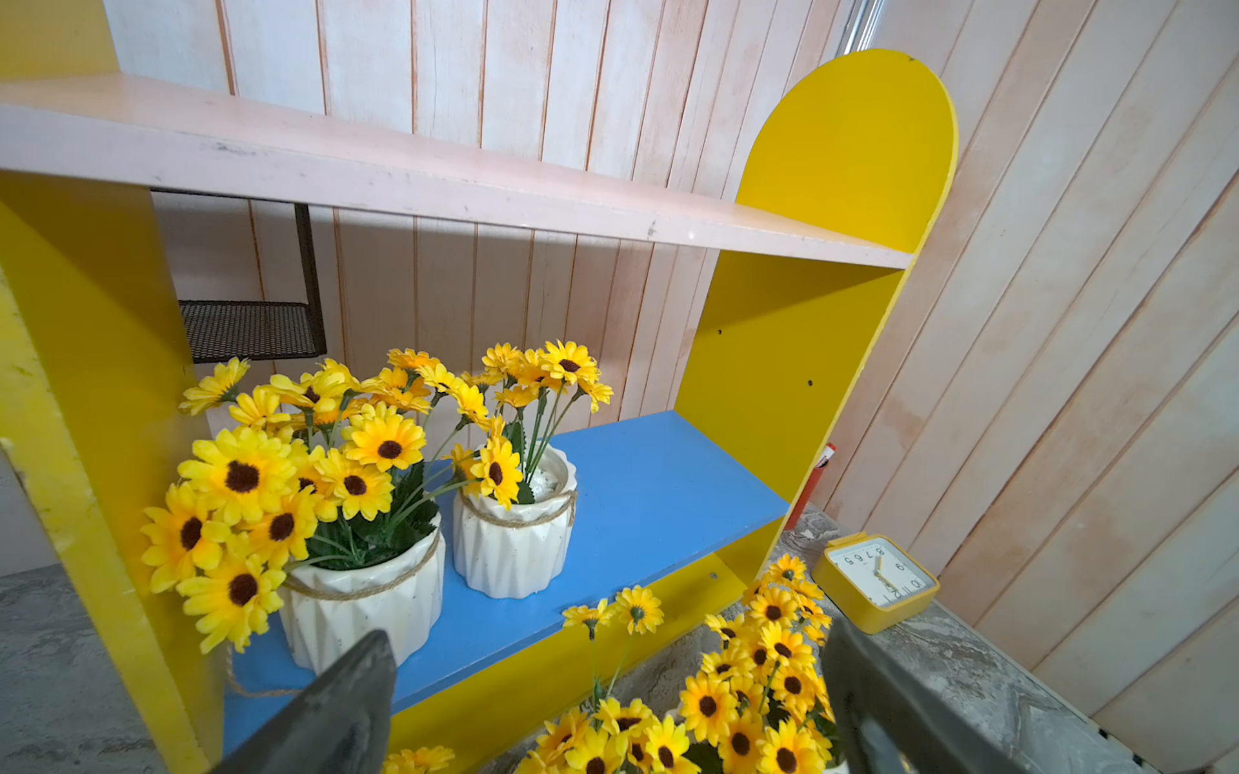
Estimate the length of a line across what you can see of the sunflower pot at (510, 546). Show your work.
True size ≈ 8.4 cm
Opposite edges: (453, 522), (574, 522)
Apparent size = 574 - 453 = 121 px
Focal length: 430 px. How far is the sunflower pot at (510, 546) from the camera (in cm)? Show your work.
Distance from the camera = focal length · true size / apparent size = 430 · 8.4 / 121 = 29.9 cm
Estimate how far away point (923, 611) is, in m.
0.587
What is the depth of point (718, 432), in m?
0.552
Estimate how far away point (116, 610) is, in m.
0.143
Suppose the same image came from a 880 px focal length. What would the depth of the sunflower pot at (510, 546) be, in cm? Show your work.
Distance from the camera = focal length · true size / apparent size = 880 · 8.4 / 121 = 61.1 cm
